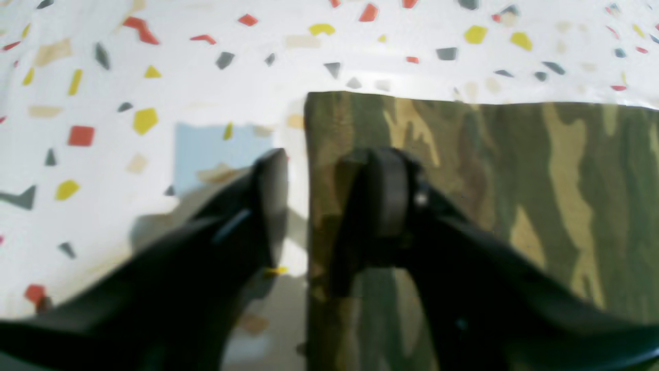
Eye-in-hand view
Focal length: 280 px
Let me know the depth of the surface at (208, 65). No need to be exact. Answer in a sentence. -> It's about 5 inches away.
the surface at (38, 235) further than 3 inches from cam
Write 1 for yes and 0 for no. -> 1
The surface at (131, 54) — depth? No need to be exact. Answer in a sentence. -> The camera is 5 inches from the surface at (131, 54).
